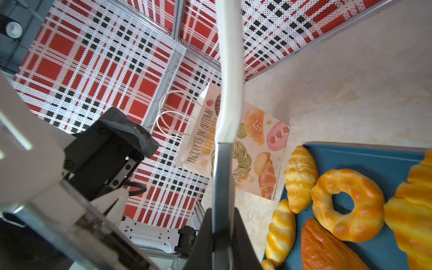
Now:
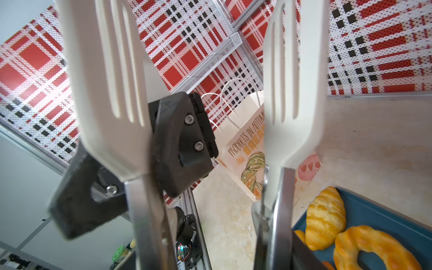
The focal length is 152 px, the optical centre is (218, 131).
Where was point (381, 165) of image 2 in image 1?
[334, 105]
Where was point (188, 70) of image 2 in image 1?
[150, 97]
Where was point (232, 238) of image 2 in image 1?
hidden
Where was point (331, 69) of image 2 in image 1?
[271, 35]
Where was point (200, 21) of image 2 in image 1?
[142, 48]
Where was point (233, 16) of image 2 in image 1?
[169, 29]
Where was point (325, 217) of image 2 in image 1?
[296, 178]
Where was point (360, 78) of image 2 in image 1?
[298, 31]
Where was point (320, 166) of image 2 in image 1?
[289, 130]
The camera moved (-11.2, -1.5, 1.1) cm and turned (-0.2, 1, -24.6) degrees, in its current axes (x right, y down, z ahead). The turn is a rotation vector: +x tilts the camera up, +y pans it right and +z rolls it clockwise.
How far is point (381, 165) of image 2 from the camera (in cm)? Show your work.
Match in image 1: (334, 105)
Lens distortion: small
Without the rotation = (334, 105) rotated by (0.2, -1, 24.6) degrees = (330, 154)
Parallax in x = 330 − 381 = -51 px
Pixels from centre = 330 − 218 = 112 px
Depth = (focal length × move right − pixels from centre × move ahead) / parallax = (152 × (-11.2) − 112 × 1.1) / (-51) = (-1702.4 − 123.2) / (-51) = -1825.6 / (-51) = 35.8 cm
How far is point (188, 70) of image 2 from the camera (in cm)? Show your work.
Match in image 1: (150, 97)
Lens distortion: small
Without the rotation = (150, 97) rotated by (0.2, -1, 24.6) degrees = (167, 70)
Parallax in x = 167 − 188 = -21 px
Pixels from centre = 167 − 218 = -51 px
Depth = (focal length × move right − pixels from centre × move ahead) / parallax = (152 × (-11.2) − (-51) × 1.1) / (-21) = (-1702.4 − (-56.1)) / (-21) = -1646.3 / (-21) = 78.4 cm
